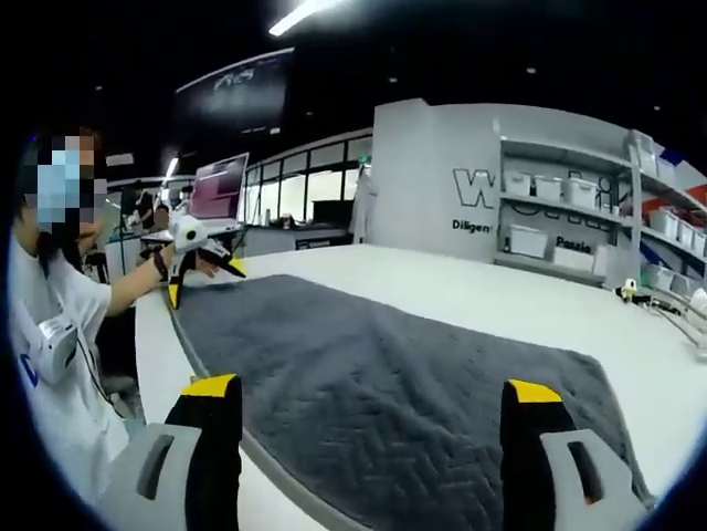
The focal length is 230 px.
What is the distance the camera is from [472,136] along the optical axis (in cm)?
225.6

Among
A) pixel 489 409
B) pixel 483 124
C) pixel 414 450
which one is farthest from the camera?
pixel 483 124

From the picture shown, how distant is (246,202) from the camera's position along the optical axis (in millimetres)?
5950

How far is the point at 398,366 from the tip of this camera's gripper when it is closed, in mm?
130

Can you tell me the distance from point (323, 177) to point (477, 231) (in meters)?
3.138

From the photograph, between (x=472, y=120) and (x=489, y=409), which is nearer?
(x=489, y=409)

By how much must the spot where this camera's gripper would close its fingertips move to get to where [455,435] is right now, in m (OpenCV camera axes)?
(0.060, 0.073, 0.020)

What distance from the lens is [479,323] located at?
0.372m

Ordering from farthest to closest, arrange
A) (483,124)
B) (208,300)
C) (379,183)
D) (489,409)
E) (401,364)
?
(379,183) > (483,124) > (208,300) > (401,364) > (489,409)

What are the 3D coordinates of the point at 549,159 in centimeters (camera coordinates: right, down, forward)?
(199.3, -127.5, 172.6)

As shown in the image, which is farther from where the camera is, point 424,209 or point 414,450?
point 424,209

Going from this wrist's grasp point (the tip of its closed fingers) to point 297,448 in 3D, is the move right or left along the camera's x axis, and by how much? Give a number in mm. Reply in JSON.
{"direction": "left", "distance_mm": 62}

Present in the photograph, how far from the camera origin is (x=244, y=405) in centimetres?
16.5

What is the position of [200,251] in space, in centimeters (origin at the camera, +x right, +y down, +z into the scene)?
(-36.0, -5.4, 41.1)

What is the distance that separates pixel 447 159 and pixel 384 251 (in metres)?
2.068

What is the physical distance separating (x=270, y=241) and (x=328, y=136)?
2626 mm

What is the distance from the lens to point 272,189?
5.265 metres

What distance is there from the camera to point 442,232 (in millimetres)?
2722

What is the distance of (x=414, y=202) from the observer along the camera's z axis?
274.9cm

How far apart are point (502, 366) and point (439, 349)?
87 mm

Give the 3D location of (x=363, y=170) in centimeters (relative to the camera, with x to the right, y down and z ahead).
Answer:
(-3.8, -135.1, 277.9)

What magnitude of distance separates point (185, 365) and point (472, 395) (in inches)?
12.62

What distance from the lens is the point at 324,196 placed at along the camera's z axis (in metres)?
4.319

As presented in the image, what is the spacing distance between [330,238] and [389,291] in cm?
234.6

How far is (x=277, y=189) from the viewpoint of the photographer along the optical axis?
16.860ft

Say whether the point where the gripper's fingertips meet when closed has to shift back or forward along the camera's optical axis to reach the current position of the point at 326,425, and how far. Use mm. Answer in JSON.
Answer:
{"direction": "forward", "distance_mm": 32}
